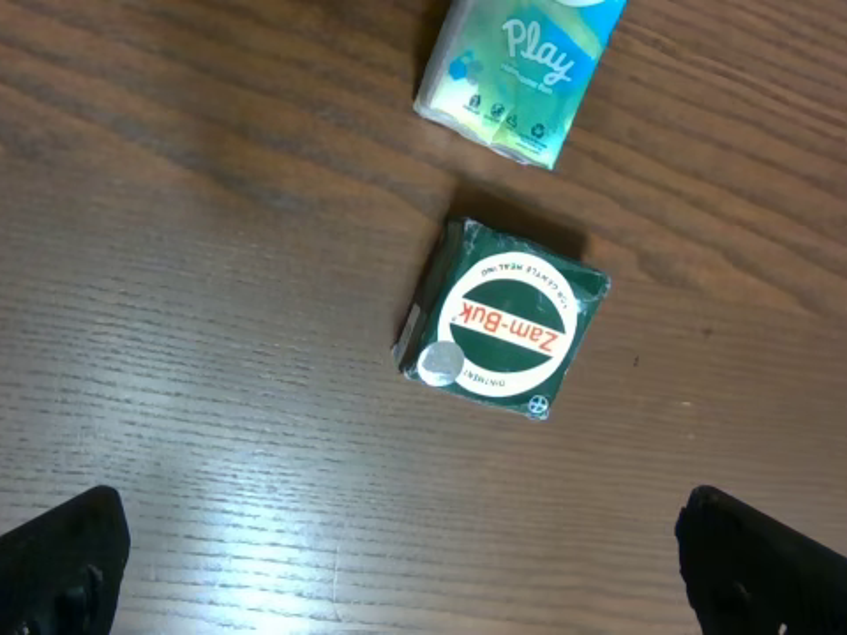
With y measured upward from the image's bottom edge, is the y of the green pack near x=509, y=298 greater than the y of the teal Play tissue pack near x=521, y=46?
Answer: no
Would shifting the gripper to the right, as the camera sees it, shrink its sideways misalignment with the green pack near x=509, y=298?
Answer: yes
